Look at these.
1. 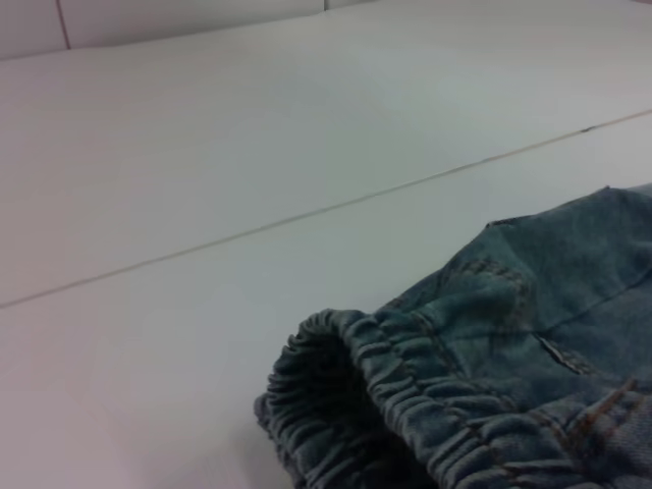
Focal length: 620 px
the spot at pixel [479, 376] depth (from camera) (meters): 0.273
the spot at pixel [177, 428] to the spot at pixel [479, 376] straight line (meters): 0.132
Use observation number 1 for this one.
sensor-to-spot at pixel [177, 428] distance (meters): 0.269
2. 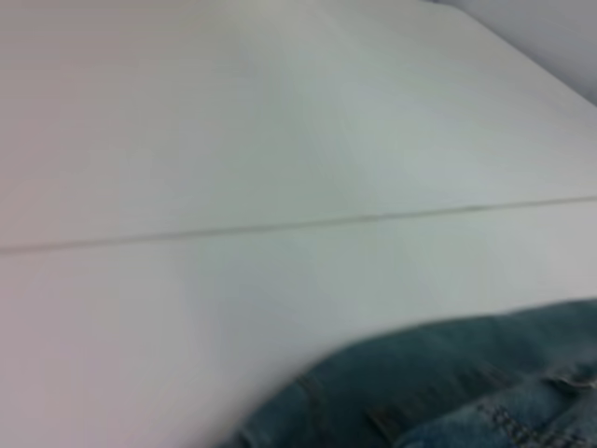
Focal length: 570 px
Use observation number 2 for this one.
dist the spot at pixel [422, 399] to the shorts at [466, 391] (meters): 0.036
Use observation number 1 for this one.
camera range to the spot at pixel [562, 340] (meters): 0.298
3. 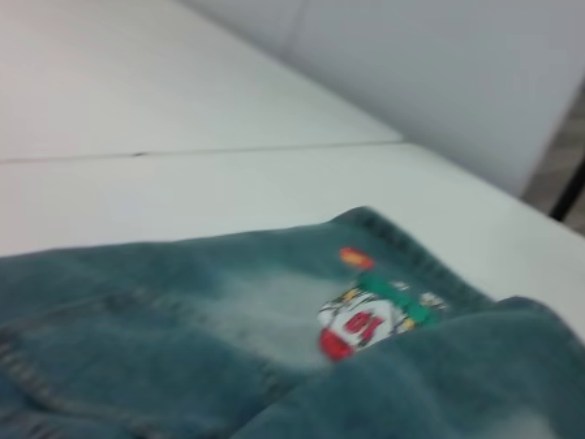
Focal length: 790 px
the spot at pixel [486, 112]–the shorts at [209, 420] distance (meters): 0.731
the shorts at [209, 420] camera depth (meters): 0.364
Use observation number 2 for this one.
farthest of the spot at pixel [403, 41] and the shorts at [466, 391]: spot at pixel [403, 41]
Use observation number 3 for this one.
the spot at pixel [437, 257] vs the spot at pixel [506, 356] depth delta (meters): 0.166
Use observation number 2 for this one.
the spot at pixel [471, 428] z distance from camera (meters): 0.345
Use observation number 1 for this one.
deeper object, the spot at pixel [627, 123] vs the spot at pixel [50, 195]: spot at pixel [627, 123]
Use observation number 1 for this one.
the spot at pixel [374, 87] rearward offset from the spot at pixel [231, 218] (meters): 0.235
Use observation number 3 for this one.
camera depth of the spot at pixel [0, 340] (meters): 0.354
